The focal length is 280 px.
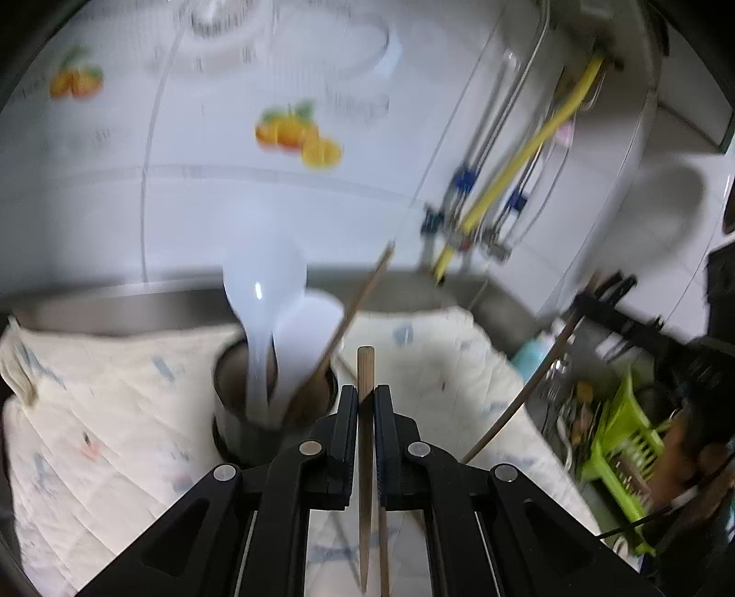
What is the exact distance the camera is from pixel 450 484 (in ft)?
0.212

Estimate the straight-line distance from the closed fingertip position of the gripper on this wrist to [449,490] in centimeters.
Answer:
7.2

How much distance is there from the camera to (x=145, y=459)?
19.0 centimetres

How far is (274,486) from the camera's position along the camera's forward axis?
6.2 cm

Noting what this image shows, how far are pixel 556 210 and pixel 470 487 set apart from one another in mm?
599

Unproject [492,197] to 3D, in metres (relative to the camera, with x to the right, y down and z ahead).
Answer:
(0.203, -0.199, 0.401)

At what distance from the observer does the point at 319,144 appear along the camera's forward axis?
9.90 inches

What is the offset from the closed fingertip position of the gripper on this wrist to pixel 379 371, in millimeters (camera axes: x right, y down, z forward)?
(16, 43, 283)

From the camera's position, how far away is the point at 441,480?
0.066 meters

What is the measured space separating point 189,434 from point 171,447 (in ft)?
0.085

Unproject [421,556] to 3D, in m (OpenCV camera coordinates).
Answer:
(0.057, 0.255, 0.219)

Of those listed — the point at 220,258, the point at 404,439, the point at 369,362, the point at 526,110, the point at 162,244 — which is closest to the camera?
the point at 404,439

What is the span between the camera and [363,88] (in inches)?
8.76

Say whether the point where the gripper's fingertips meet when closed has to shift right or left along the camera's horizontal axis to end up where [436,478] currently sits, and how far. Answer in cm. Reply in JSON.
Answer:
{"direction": "right", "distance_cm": 1.9}

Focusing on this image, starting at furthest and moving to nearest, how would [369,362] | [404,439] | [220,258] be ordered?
[220,258]
[369,362]
[404,439]

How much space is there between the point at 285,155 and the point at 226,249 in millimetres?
121

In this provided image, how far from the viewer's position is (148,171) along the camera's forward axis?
0.172 metres

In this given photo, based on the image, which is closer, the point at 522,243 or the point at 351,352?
the point at 351,352

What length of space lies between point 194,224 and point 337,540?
1.140ft

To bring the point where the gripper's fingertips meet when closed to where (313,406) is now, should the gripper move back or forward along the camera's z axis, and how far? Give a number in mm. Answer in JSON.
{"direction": "forward", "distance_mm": 108}

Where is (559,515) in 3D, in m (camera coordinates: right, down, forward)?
(0.048, 0.049, 0.045)

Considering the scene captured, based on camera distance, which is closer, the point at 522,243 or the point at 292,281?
the point at 292,281

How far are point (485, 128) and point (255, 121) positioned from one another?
0.328 metres

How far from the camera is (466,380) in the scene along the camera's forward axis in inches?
18.37

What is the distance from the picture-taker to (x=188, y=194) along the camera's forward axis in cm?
21.3

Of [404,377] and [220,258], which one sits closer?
[220,258]

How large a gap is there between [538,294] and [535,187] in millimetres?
233
